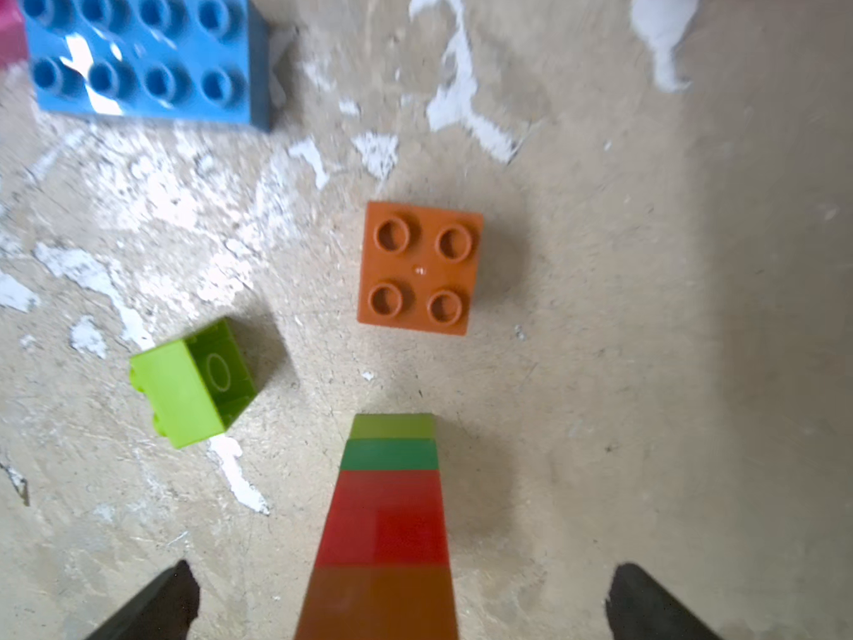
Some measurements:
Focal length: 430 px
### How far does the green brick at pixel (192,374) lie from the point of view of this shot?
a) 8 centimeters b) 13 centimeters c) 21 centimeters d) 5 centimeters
b

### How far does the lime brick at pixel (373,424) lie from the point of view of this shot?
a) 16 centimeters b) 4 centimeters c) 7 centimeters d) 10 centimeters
a

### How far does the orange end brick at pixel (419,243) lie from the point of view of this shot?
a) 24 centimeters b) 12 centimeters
b

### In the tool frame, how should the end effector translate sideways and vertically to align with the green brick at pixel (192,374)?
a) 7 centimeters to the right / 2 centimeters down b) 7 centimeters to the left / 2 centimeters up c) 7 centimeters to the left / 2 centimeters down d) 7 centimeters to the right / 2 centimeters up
b

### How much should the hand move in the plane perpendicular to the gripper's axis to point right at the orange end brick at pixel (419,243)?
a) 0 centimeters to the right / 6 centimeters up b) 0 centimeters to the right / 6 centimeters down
a

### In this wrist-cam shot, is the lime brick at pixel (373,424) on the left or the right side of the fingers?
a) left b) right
a

